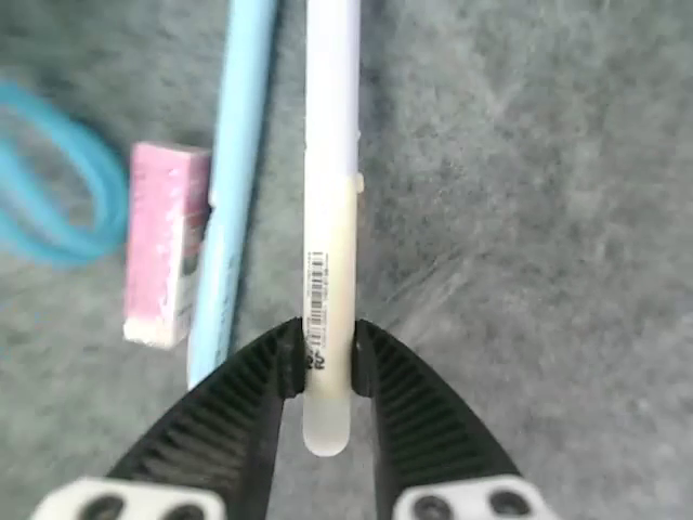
> So how far away from us is point [408, 132] in this picture?
[A] 16 centimeters [B] 10 centimeters
A
> What is the distance between the camera and point [308, 453]?
[A] 31 centimeters [B] 50 centimeters [C] 19 centimeters
C
> what depth is point [142, 57] at
[A] 15 centimeters [B] 8 centimeters
A
> Distance of point [121, 411] relative to point [408, 132]?
[A] 3 centimeters [B] 15 centimeters [C] 7 centimeters
B
> Point [121, 411] closer than 30 centimeters to the lens?
[A] Yes [B] No
A
